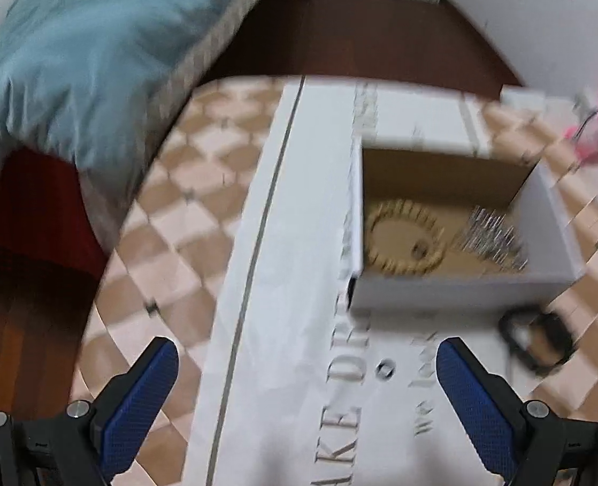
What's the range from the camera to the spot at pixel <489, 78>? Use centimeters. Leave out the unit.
121.4

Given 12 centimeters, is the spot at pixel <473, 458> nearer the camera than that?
no

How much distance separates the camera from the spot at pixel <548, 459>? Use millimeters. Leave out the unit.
43

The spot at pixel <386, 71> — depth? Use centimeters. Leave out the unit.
121.8

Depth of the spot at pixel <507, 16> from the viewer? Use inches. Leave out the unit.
40.2

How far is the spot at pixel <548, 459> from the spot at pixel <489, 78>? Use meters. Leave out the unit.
1.660

